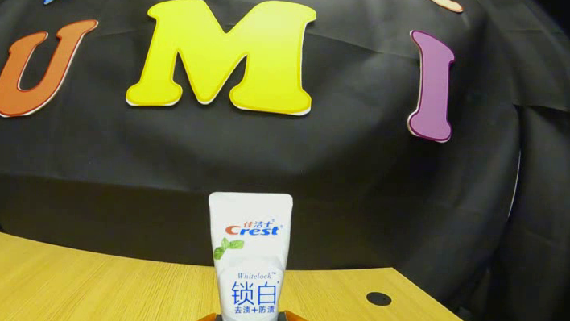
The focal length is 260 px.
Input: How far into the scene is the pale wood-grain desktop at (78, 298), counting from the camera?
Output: 9.1 inches
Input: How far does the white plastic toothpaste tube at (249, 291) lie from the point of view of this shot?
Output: 4.1 inches
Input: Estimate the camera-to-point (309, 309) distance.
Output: 13.7 inches
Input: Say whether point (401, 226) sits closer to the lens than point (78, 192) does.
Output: no
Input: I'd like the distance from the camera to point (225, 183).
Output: 17.6 inches
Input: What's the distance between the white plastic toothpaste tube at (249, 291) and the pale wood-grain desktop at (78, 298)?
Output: 13.7 inches
